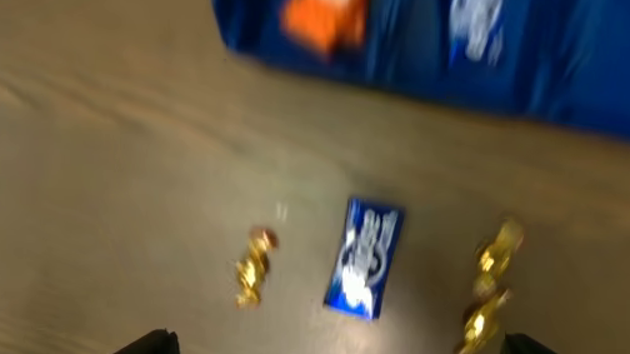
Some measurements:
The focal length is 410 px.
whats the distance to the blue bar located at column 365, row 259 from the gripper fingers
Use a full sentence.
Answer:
From the fingertips, the distance to the blue bar located at column 365, row 259 comes to 6.5 inches.
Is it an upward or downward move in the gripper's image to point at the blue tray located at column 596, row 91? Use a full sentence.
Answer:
In this camera frame, the fingers aim at the blue tray located at column 596, row 91 once they move up.
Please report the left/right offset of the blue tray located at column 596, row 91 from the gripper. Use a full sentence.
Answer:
To line the gripper up with the blue tray located at column 596, row 91, it needs to move 6.5 inches right.
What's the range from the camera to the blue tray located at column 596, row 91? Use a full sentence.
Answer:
Seen from the camera, the blue tray located at column 596, row 91 lies at a depth of 10.8 inches.
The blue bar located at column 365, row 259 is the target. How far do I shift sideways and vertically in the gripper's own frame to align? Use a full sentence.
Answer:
It's 0.4 inches right and 3.2 inches down in the gripper's frame.
